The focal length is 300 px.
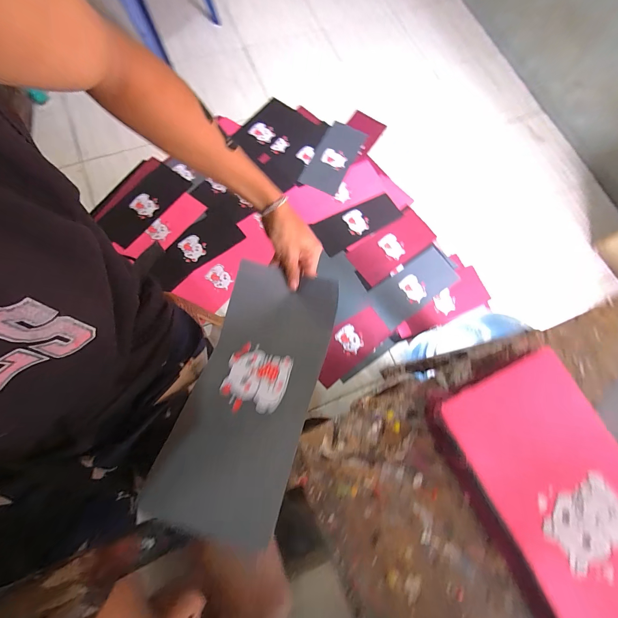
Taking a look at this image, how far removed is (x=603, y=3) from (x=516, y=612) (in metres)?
1.971

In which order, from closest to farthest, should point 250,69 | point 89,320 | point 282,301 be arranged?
point 89,320, point 282,301, point 250,69

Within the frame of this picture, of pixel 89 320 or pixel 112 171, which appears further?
pixel 112 171

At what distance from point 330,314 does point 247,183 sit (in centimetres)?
21.4

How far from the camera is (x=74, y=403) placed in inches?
13.65

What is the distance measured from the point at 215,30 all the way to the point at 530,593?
2.114 metres

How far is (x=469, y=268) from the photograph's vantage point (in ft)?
3.778

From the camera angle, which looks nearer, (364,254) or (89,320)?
(89,320)

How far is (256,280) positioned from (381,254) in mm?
794

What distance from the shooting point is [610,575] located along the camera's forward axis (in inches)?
11.83

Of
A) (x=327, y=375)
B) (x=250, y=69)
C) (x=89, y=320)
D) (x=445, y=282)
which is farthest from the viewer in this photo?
(x=250, y=69)

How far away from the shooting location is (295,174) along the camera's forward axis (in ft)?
4.049

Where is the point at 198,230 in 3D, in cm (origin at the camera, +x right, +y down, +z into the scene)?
(-41.9, -29.8, 112.4)

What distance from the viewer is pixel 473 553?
33.7 cm

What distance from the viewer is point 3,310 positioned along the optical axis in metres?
0.174

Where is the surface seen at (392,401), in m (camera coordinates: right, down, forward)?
(0.108, 0.119, 0.380)

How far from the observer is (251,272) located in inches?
17.73

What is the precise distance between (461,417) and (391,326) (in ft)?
2.409

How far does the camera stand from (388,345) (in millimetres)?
1040

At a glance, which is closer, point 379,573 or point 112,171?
point 379,573

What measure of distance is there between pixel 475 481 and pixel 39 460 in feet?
1.621

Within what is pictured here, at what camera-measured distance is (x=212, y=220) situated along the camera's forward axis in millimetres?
1142

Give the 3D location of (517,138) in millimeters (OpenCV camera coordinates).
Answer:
(927, -759, 1313)
